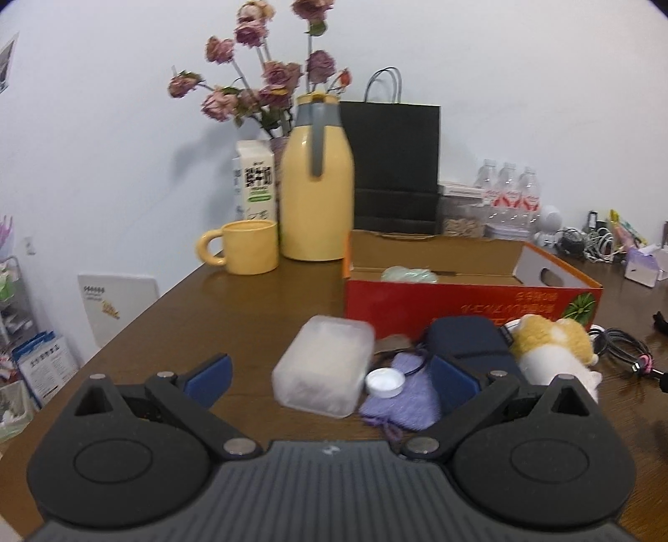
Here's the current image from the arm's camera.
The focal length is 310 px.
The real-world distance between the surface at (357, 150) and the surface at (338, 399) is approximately 56.5 cm.
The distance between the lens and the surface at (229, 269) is 50.8 cm.
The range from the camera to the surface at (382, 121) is 60.9 cm.
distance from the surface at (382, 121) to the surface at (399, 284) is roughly 47.8 cm
